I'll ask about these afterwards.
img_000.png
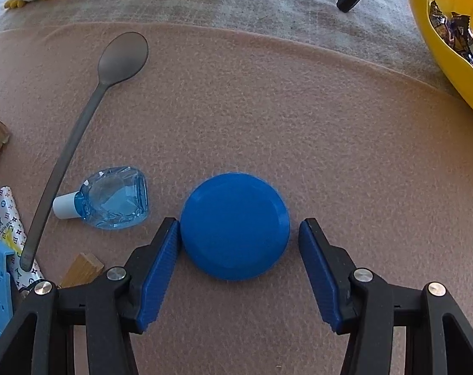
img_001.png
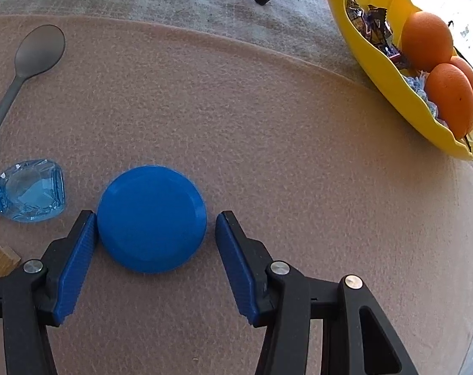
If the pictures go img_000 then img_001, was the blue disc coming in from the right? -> Yes.
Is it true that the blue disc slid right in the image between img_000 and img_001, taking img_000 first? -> No.
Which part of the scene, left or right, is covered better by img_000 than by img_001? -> Left.
